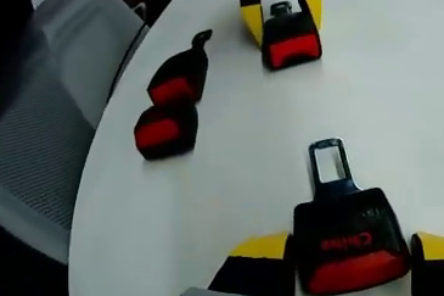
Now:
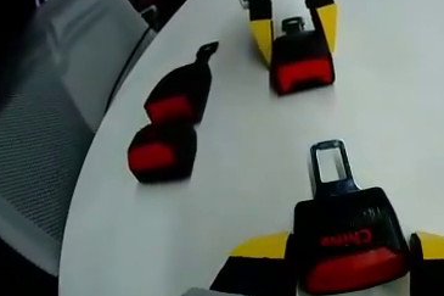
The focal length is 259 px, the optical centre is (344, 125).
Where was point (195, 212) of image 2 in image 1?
[199, 181]
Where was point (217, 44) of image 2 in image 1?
[210, 31]
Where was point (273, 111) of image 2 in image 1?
[266, 87]
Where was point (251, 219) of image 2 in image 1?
[251, 182]
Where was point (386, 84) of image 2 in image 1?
[370, 58]
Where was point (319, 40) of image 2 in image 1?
[306, 20]
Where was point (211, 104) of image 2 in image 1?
[208, 85]
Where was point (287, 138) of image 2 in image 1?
[281, 109]
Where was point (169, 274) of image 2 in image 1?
[177, 241]
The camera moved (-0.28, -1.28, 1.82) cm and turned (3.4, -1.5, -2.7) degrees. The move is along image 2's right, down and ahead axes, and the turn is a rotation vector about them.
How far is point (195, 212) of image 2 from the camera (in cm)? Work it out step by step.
Match in image 1: (199, 181)
Lens distortion: too large to triangulate
Depth ≈ 14.5 cm
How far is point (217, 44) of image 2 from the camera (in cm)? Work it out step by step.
Match in image 1: (210, 31)
Lens distortion: too large to triangulate
Depth ≈ 31.0 cm
